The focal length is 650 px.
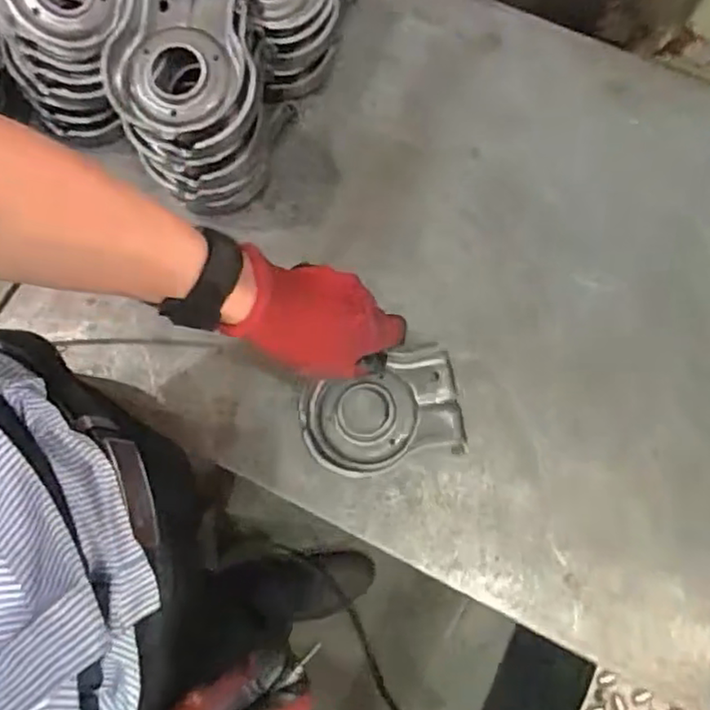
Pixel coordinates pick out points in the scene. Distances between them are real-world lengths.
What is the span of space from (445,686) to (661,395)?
2.727ft

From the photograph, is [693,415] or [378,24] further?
[378,24]

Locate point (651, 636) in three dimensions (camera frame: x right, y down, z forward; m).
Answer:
(0.219, 0.208, 0.483)

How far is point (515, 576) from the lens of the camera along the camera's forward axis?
19.72 inches

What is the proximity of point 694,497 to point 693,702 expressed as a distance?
0.145 m

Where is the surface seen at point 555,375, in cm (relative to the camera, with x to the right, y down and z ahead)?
(16.7, 1.7, 54.4)

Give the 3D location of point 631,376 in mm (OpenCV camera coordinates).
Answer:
(229, 18, 542)

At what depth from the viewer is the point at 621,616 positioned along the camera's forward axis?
1.601 feet

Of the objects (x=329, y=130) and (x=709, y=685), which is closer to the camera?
(x=709, y=685)

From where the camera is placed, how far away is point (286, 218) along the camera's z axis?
22.65 inches

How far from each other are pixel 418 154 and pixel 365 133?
53 mm

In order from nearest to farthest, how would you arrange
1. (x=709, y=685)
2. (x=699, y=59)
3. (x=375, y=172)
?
(x=709, y=685)
(x=375, y=172)
(x=699, y=59)

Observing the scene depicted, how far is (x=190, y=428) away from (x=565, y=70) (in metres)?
0.471

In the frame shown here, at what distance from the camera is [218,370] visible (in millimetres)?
539

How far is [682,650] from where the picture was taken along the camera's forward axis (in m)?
0.479

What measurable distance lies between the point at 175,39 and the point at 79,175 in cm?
21.9

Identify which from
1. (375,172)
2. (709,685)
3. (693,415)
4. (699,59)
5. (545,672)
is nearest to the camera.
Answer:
(709,685)

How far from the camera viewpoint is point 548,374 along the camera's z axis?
0.544 metres

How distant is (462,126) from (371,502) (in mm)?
347

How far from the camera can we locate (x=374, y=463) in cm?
51.0

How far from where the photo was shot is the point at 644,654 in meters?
0.478

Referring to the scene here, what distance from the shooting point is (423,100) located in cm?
60.7

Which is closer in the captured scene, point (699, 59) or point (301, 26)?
point (301, 26)
